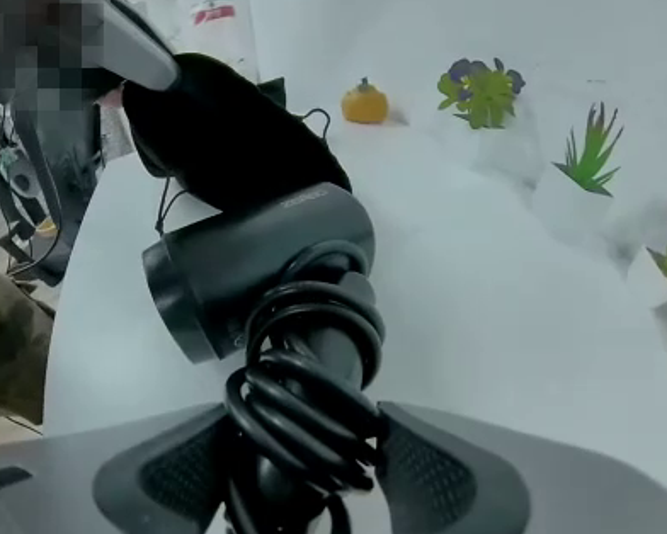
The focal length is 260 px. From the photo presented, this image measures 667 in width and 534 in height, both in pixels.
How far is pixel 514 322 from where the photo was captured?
0.181 m

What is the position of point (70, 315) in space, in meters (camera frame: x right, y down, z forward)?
(-0.228, 0.041, 0.155)

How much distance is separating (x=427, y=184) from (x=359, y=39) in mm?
482

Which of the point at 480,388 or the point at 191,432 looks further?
the point at 480,388

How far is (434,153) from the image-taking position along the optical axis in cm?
39.9

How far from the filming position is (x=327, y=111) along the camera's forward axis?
578mm

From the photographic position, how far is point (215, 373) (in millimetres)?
143

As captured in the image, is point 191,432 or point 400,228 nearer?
point 191,432

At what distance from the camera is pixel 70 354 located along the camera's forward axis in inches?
5.19

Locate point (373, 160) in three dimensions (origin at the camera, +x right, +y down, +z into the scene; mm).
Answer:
(62, -159, 370)

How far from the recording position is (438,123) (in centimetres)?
44.9

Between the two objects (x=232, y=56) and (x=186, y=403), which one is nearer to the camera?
(x=186, y=403)

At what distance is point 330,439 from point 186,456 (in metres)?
0.048

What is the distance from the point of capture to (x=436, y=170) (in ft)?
1.159

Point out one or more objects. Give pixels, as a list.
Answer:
- coiled cord [298, 347]

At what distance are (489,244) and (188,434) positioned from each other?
28.2 centimetres

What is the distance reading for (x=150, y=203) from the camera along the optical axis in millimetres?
276

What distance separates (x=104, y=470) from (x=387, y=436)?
0.094m
